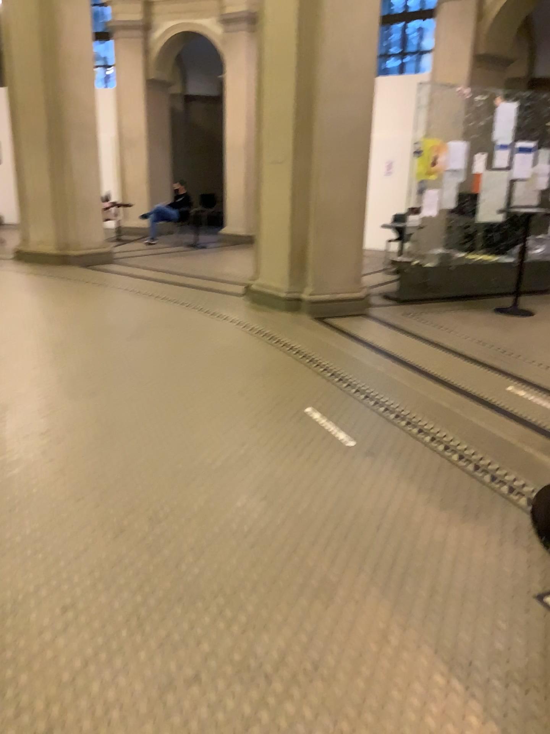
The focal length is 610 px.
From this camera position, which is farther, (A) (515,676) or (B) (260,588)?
(B) (260,588)

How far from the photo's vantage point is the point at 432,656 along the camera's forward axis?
1958 mm

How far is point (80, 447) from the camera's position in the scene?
330 centimetres

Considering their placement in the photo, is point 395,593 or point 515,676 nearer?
point 515,676

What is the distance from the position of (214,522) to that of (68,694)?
974mm

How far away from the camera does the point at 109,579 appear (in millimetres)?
2271

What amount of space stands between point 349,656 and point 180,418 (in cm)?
203

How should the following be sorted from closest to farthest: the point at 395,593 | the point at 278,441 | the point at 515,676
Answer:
1. the point at 515,676
2. the point at 395,593
3. the point at 278,441

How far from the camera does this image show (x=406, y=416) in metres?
3.85

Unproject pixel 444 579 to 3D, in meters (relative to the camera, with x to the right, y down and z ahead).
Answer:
(0.65, 0.84, 2.32)

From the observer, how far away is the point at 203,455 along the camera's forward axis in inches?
128

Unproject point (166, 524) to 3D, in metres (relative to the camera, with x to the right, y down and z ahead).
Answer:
(-0.46, 0.71, 2.62)

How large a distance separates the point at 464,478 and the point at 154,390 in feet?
6.88

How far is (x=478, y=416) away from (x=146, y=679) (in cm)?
272

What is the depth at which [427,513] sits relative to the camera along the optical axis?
9.07 ft

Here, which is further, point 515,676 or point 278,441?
point 278,441

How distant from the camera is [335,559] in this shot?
7.93 feet

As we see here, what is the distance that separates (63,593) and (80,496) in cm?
68

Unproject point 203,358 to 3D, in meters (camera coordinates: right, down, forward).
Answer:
(-0.55, 0.00, 4.78)

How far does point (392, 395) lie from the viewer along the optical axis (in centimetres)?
416

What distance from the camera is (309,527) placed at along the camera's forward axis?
2627 millimetres

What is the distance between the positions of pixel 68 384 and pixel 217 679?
276 centimetres

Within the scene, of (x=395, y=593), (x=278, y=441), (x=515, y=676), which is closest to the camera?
(x=515, y=676)
